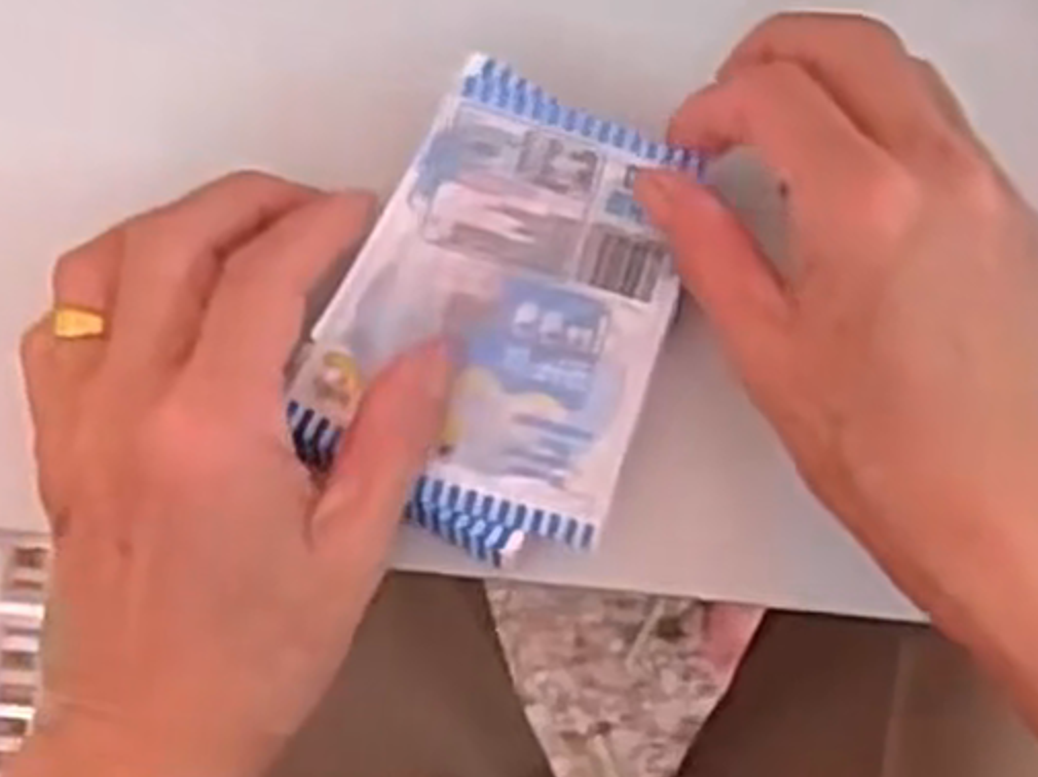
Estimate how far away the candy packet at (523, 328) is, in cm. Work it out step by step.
Edge pixels: (617, 123), (410, 526)
Actual size ≈ 11.2 cm
Size in the image = √((617 - 410)² + (526 - 123)²) = 453 px
Focal length ≈ 1580 px
Depth = focal length × actual size / size in the image = 1580 × 11.2 / 453 = 39.1 cm
